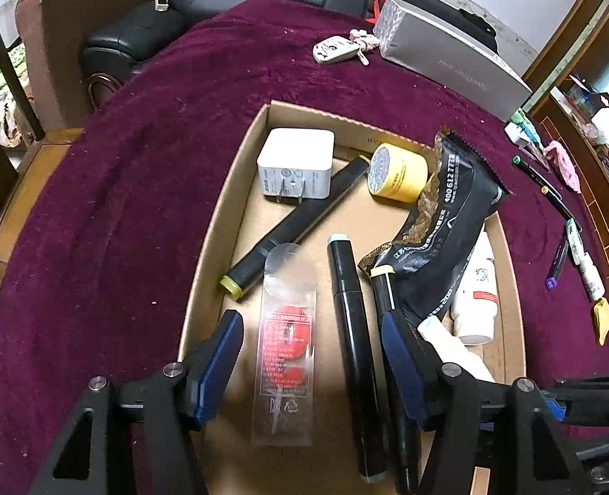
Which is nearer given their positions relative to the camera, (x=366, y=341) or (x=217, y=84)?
(x=366, y=341)

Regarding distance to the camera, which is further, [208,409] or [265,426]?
[265,426]

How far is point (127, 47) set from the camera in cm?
65.8

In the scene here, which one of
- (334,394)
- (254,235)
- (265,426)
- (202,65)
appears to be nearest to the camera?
(265,426)

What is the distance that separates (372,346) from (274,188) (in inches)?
4.39

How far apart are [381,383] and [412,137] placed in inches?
9.58

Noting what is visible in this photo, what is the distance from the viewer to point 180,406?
0.207ft

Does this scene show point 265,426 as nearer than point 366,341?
Yes

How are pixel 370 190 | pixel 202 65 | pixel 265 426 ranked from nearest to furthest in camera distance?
pixel 265 426 → pixel 370 190 → pixel 202 65

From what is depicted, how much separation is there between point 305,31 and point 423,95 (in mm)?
209

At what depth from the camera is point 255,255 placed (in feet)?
0.47

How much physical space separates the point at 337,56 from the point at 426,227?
0.27 metres

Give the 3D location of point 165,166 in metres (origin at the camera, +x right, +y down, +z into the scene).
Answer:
(-0.097, -0.056, 0.169)

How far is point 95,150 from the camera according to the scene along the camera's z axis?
0.505 ft

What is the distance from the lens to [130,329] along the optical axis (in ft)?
0.40

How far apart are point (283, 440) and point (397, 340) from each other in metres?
0.07

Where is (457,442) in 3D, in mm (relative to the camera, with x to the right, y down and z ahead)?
(36, 47, 46)

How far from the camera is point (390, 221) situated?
0.645 feet

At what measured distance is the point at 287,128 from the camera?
0.18m

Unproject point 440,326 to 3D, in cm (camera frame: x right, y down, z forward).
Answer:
(8.2, 4.8, 14.5)

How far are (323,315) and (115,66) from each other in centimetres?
119.2

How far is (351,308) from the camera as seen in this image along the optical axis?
0.14m

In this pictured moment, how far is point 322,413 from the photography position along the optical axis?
5.04 inches
